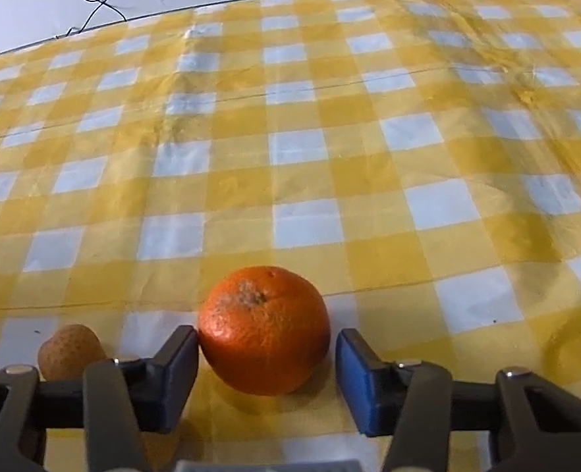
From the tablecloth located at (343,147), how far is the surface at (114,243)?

about 12.7 centimetres

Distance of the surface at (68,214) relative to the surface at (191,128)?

about 8.9 centimetres

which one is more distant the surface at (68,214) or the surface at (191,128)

the surface at (191,128)

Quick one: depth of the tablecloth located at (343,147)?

about 25.8 centimetres

